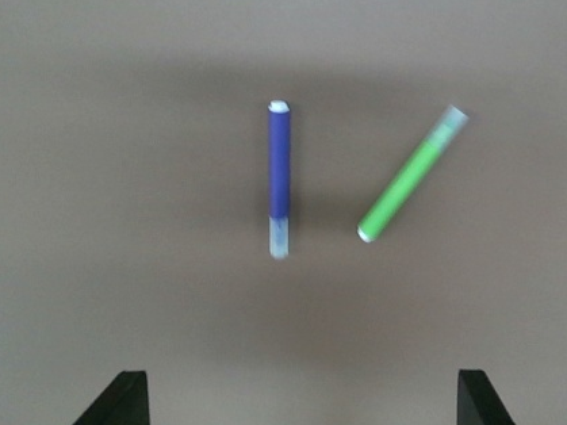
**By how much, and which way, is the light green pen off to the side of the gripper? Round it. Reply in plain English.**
0.08m right, more or less.

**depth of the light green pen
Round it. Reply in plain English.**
About 0.39m.

